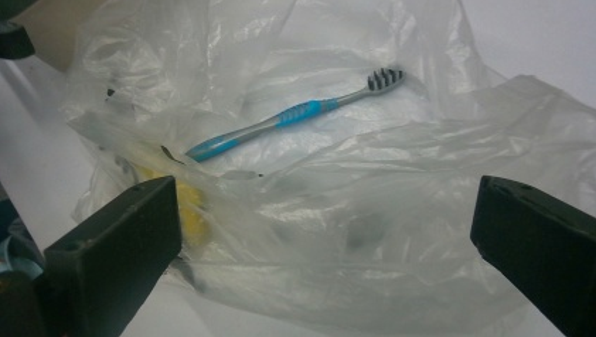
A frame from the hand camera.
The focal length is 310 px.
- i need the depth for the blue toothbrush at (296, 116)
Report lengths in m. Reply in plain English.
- That's 0.235 metres.
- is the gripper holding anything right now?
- No, nothing between the fingers
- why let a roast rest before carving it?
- Resting lets the juices settle back into the meat so less runs out when you cut it.
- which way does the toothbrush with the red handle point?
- The toothbrush handle is blue and grey, not red, and its head points to the upper right.
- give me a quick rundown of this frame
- A toothbrush lies on a crumpled translucent plastic bag on a white surface, with two dark gripper fingers at the lower left and right.
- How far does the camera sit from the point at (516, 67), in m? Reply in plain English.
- It's 0.224 metres away.
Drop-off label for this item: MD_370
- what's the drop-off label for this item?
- MD_370
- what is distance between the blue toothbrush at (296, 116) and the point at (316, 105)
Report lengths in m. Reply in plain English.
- Roughly 0.017 metres in a straight line.
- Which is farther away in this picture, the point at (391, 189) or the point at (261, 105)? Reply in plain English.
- The point at (261, 105) sits farther back.
